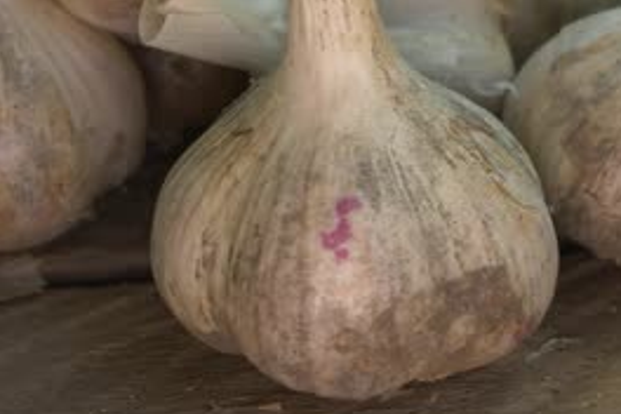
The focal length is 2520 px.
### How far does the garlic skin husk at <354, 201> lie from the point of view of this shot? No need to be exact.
About 34 cm.

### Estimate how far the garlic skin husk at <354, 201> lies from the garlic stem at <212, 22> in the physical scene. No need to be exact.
About 5 cm.

